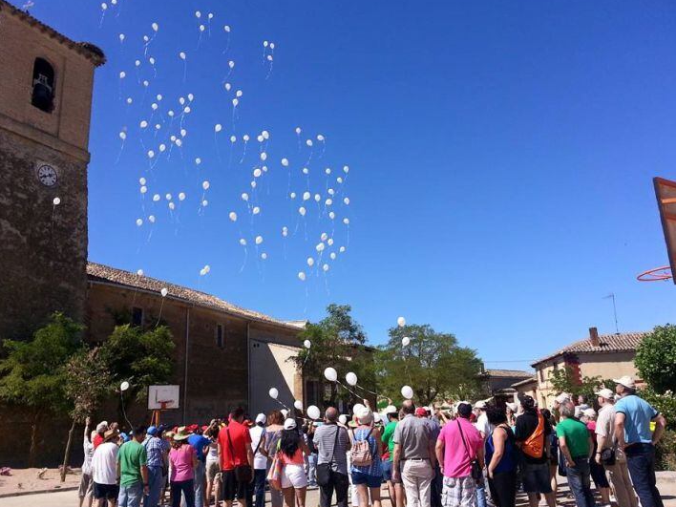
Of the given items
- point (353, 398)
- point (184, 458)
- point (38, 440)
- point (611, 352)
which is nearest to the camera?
point (184, 458)

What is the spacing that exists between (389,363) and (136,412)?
1960 centimetres

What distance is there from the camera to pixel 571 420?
6.99 metres

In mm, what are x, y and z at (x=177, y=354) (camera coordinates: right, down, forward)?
(-8360, 5268, 26754)

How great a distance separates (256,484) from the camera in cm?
912

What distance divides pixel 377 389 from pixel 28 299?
23.1m

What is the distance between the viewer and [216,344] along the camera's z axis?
29996 millimetres

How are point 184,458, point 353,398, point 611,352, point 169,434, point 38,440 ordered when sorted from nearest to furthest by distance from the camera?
point 184,458
point 169,434
point 38,440
point 353,398
point 611,352

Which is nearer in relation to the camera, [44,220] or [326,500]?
[326,500]

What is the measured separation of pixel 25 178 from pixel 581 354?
119ft

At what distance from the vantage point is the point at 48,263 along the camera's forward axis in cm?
2157

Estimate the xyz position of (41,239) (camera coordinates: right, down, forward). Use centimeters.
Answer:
(-1237, -59, 2154)

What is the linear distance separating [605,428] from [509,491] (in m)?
1.69

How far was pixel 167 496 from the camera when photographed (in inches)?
484

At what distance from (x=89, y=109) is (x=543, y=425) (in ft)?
83.1

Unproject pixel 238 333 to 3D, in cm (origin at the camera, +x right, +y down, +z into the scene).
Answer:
(-622, 501, 3216)

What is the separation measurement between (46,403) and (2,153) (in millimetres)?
10141

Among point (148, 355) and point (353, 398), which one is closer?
point (148, 355)

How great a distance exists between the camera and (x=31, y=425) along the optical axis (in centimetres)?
1915

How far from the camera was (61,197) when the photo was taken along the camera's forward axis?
75.0 ft

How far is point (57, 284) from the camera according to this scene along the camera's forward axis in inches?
855

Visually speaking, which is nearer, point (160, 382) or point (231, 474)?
point (231, 474)

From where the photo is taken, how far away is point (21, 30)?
22303 millimetres
